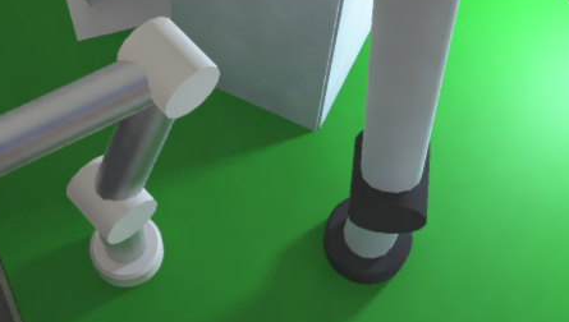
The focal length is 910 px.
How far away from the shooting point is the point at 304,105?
107.8 centimetres

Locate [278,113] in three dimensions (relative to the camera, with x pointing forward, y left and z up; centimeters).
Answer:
(112.7, 0.8, 5.9)

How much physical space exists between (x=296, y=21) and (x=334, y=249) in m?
0.265

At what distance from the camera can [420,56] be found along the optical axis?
2.075 feet

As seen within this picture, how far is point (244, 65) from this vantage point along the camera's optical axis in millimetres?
1061

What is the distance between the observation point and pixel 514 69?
117.8 cm

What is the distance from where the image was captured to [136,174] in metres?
0.842

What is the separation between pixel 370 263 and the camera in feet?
3.347

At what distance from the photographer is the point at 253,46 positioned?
1.014 metres

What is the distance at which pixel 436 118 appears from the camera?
1142 mm

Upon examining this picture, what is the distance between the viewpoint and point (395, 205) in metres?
0.846

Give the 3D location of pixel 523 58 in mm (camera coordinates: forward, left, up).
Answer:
(1186, -318, 136)

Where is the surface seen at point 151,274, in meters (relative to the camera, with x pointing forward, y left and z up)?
(1.027, 0.147, -0.125)
